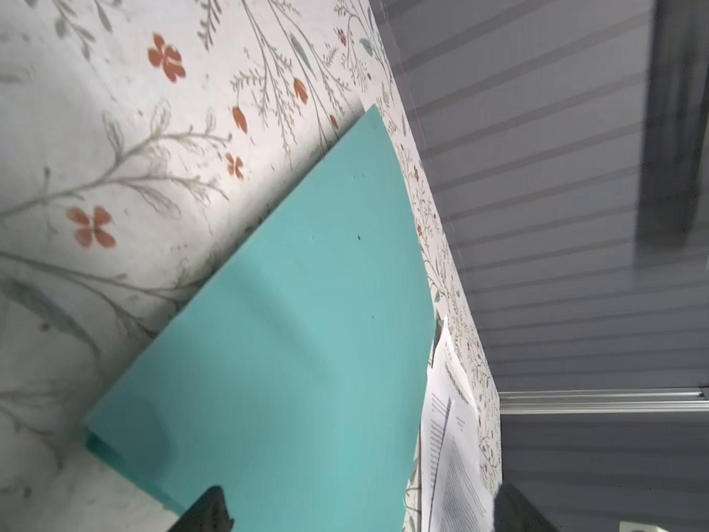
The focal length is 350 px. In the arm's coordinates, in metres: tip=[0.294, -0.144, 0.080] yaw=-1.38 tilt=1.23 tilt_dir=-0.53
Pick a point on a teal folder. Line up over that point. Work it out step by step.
Teal folder: pixel (268, 401)
Where the gripper would land: (182, 489)
Offset right in the image: about 0.029 m
Offset up in the image: about 0.031 m
Image right, in the arm's axes = (cos(yaw), sin(yaw)) = (cos(-1.38), sin(-1.38)) = (0.190, -0.982)
Image up, in the arm's axes = (-sin(yaw), cos(yaw)) = (0.982, 0.190)
Move = offset right * image right + offset up * image up = 0.029 * (0.190, -0.982) + 0.031 * (0.982, 0.190) = (0.036, -0.023) m
Target = tip + move = (0.294, -0.144) + (0.036, -0.023) = (0.330, -0.167) m
Length of the move = sqrt(0.036^2 + (-0.023)^2) = 0.043 m
Lined up already (within 0.02 m)? 0.043 >= 0.02, so no
